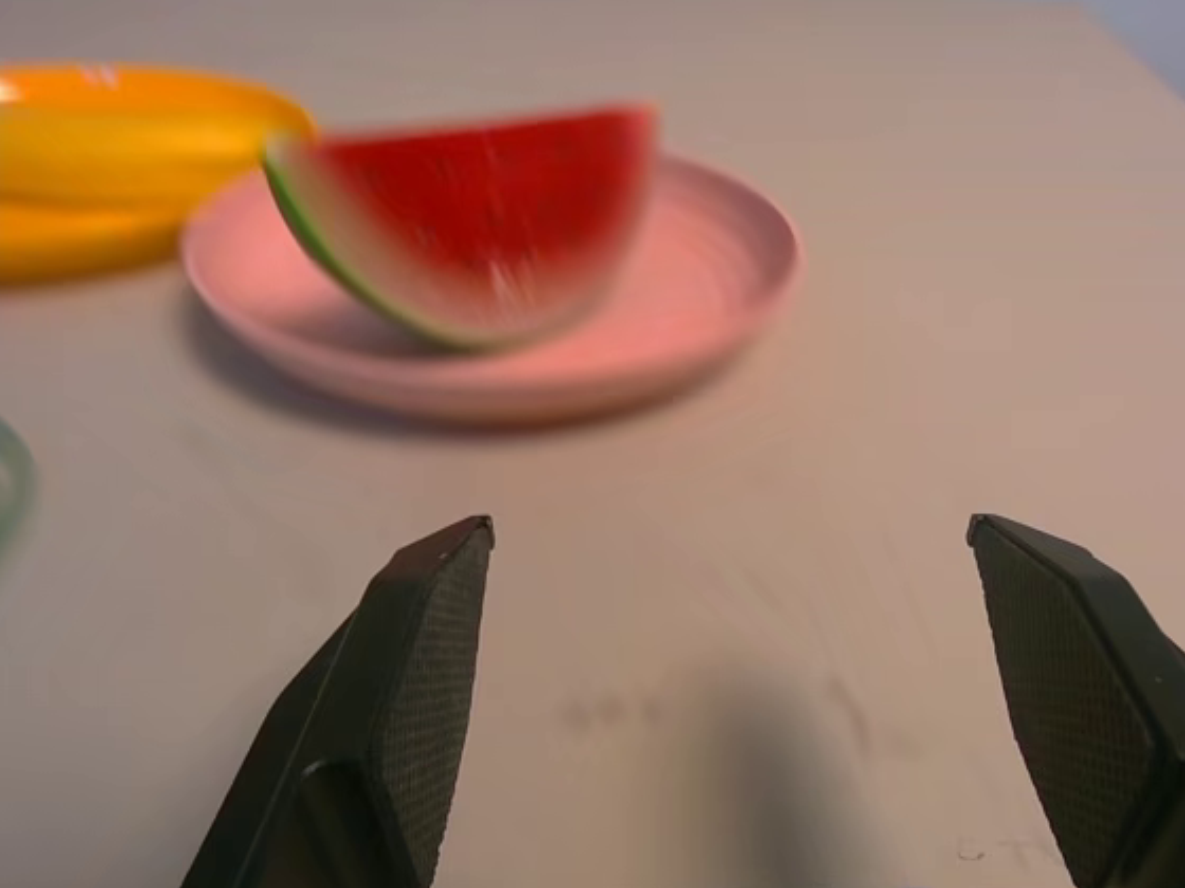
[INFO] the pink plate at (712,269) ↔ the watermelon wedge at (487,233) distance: 10.5 cm
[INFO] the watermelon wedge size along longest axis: 9.8 cm
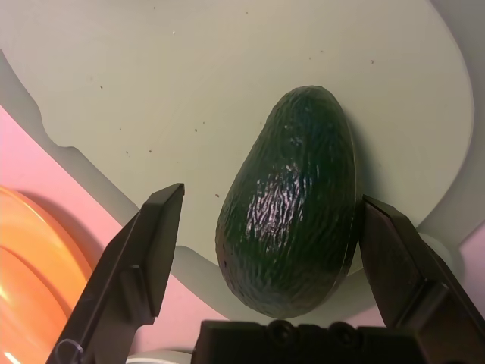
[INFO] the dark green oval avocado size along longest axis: 7.9 cm
